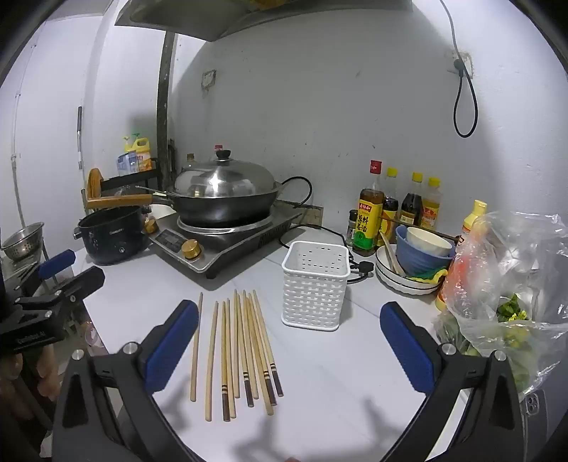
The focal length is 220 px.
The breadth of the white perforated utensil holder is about 9.1 cm.
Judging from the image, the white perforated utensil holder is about 15.1 cm long.
